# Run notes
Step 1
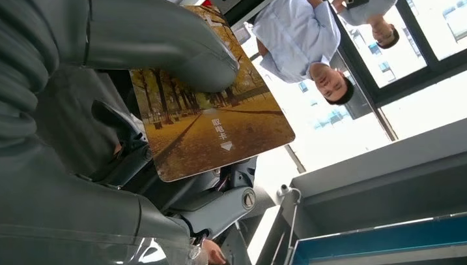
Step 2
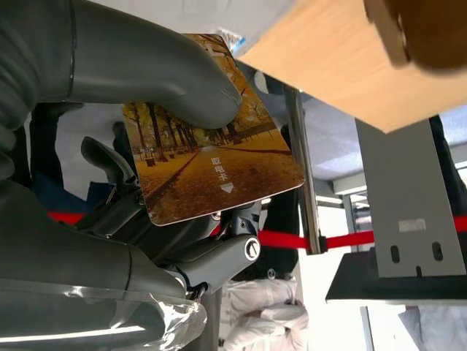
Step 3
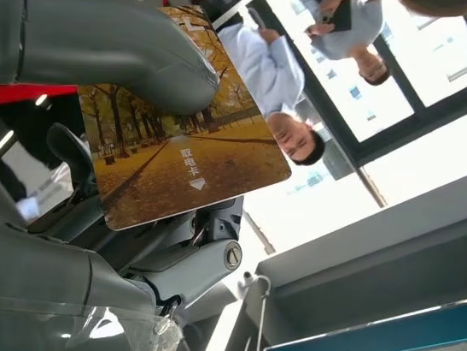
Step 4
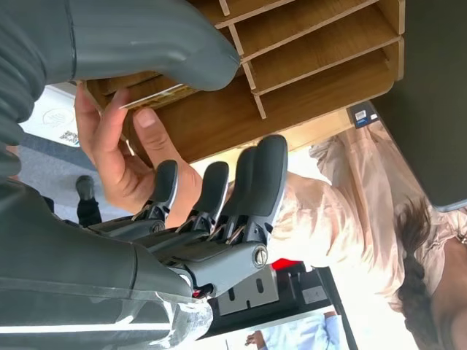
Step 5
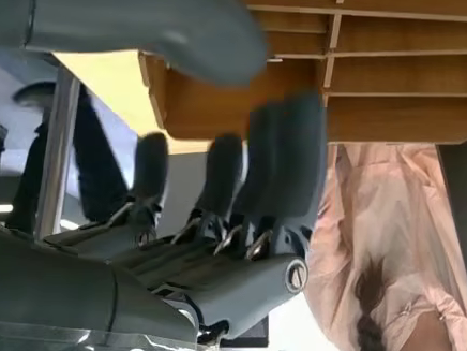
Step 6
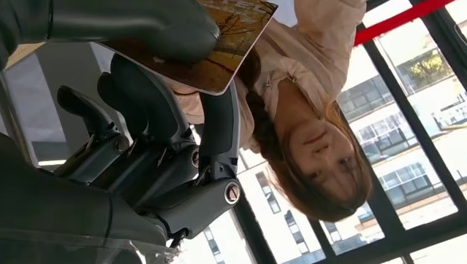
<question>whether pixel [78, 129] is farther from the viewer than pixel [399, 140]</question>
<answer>No</answer>
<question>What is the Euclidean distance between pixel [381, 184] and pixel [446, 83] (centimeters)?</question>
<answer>113 centimetres</answer>
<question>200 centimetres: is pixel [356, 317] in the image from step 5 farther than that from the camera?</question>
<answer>No</answer>
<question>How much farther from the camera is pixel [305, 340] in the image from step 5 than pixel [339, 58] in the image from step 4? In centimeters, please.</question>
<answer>308 centimetres</answer>
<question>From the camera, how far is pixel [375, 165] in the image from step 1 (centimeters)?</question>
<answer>308 centimetres</answer>
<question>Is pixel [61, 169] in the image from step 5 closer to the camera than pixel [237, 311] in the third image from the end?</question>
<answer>No</answer>
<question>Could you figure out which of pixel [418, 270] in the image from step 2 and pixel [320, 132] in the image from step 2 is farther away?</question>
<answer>Pixel [320, 132] in the image from step 2</answer>
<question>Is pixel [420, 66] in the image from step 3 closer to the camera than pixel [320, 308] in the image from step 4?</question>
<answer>No</answer>
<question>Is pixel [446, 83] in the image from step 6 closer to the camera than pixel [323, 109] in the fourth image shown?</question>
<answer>No</answer>
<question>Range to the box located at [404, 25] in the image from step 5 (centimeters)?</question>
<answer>24 centimetres</answer>
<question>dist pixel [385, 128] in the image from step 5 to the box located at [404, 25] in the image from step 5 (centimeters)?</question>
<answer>6 centimetres</answer>
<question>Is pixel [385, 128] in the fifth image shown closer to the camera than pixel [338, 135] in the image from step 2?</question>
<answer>Yes</answer>
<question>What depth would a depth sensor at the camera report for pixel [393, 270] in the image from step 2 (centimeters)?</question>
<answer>84 centimetres</answer>
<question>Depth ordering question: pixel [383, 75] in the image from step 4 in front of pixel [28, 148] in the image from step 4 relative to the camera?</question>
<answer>Yes</answer>
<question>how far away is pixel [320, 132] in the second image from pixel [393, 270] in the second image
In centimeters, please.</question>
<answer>149 centimetres</answer>
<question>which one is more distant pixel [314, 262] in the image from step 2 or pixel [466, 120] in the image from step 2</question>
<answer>Pixel [314, 262] in the image from step 2</answer>
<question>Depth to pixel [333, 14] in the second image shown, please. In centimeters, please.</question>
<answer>23 centimetres</answer>
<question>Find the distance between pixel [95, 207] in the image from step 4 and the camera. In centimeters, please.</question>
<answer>206 centimetres</answer>
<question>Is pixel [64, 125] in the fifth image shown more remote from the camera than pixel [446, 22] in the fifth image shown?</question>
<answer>Yes</answer>
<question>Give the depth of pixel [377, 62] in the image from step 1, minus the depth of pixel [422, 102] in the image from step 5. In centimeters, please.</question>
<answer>280 centimetres</answer>
